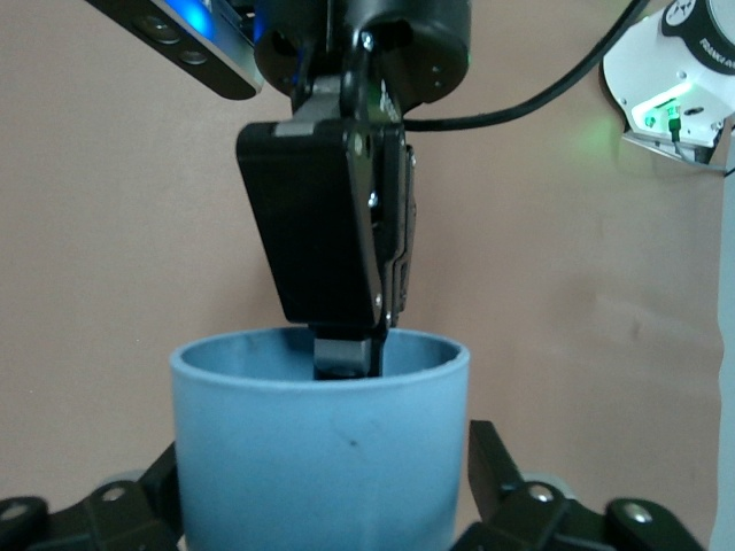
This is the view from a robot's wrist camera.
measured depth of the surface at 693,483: 23.6 inches.
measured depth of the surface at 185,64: 6.9 inches.
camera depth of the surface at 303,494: 3.9 inches.
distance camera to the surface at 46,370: 15.9 inches.
